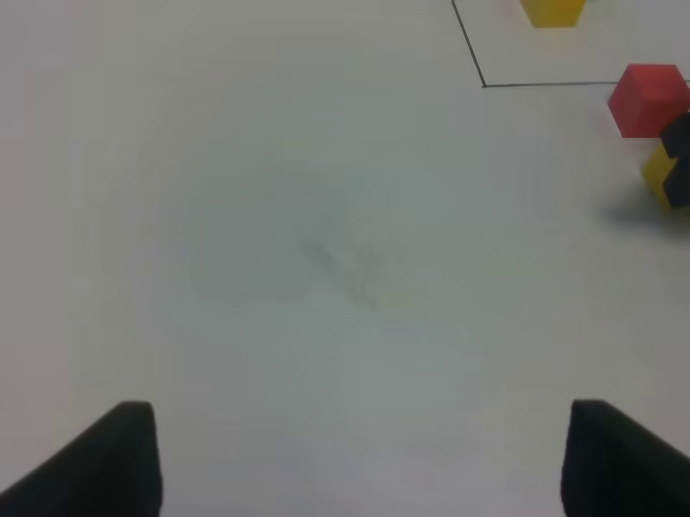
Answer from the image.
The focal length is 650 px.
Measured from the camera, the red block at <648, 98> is 43.1 centimeters away.
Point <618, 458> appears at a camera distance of 10.2 centimeters.
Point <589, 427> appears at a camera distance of 11.2 centimeters.
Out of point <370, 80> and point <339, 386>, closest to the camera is point <339, 386>.
